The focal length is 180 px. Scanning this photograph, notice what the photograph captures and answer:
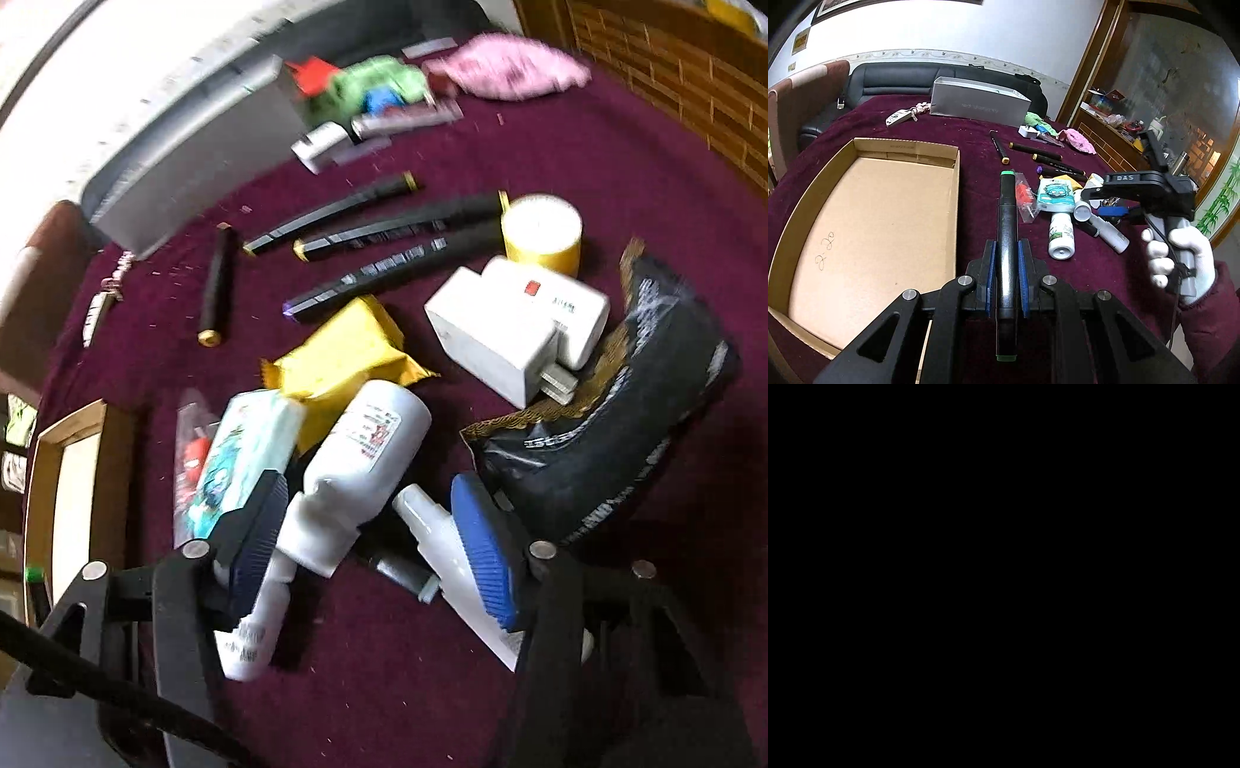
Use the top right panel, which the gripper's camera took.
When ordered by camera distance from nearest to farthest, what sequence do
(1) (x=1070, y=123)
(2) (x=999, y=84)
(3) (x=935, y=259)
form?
(3) (x=935, y=259) → (2) (x=999, y=84) → (1) (x=1070, y=123)

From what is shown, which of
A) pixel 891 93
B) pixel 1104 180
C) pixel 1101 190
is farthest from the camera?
pixel 891 93

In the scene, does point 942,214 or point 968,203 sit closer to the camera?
point 942,214

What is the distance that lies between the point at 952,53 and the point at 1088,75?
125.9cm

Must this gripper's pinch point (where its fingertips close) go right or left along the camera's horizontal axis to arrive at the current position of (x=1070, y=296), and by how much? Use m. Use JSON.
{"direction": "right", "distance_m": 0.026}

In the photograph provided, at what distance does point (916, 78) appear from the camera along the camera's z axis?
1050 millimetres

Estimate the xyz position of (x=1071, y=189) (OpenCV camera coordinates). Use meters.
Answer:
(0.103, -0.016, 0.268)

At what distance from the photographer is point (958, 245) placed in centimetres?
19.7

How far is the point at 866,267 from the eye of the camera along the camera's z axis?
0.13 m

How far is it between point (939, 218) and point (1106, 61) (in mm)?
1730

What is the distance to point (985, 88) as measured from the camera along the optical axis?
1.859 feet

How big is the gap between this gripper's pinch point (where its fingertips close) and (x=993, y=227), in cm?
10.3

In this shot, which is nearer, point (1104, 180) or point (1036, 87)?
point (1104, 180)

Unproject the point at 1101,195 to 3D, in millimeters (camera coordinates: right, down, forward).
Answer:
(135, -6, 227)

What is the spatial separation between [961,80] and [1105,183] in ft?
1.94

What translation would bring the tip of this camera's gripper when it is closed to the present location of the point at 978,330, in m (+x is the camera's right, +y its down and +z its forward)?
(-0.025, 0.086, 0.003)

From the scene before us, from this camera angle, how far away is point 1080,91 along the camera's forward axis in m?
1.41

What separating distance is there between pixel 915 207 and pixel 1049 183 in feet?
0.68

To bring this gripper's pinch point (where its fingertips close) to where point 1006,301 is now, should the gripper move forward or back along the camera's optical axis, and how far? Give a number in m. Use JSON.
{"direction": "back", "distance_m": 0.040}

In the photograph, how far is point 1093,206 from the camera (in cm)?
34.2

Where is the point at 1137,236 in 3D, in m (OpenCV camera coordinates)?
(0.304, 0.084, 0.326)

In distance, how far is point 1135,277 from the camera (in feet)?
0.77

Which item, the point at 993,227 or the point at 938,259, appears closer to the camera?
the point at 938,259

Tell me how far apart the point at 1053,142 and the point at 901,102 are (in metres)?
0.52

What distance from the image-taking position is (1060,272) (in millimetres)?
209

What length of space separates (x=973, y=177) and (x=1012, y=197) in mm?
169

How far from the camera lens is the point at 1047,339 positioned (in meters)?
0.14
